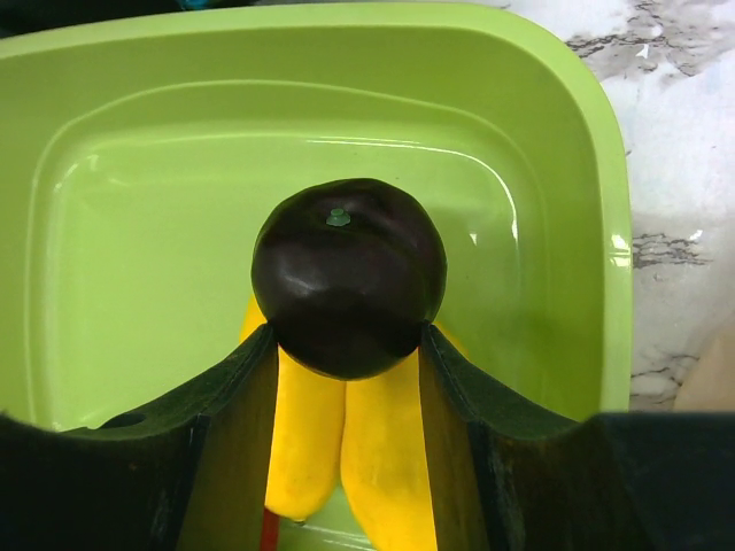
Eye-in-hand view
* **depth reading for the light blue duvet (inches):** Light blue duvet not found
